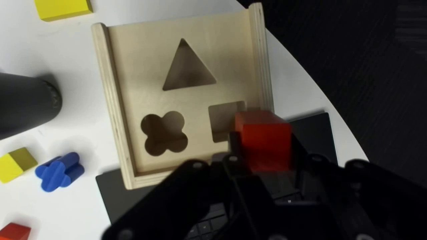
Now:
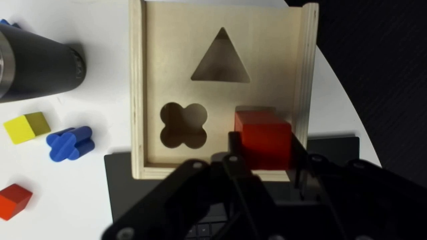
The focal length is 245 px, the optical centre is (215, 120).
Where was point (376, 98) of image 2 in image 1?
[345, 72]
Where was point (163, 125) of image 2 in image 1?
[146, 136]
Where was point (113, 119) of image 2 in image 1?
[97, 140]
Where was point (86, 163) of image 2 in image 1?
[79, 187]
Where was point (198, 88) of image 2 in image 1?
[171, 97]
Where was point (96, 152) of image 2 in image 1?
[87, 175]
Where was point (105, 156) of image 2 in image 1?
[97, 177]
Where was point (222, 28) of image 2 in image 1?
[182, 39]
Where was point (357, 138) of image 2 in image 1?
[327, 113]
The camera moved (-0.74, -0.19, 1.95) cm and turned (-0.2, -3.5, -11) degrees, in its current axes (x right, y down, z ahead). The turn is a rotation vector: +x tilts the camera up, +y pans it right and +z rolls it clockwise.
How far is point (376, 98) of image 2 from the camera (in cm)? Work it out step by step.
In image 1: (345, 72)
Lens distortion: small
Without the rotation = (345, 72) rotated by (0.2, 3.5, 11) degrees = (372, 97)
Disparity in x = 372 - 376 = -4 px, too small to triangulate
Estimated depth ≈ 118.4 cm
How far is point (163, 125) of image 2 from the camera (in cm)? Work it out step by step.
In image 1: (146, 136)
Lens distortion: small
Without the rotation = (146, 136) rotated by (0.2, 3.5, 11) degrees = (160, 123)
Disparity in x = 160 - 163 = -3 px, too small to triangulate
Estimated depth ≈ 19.9 cm
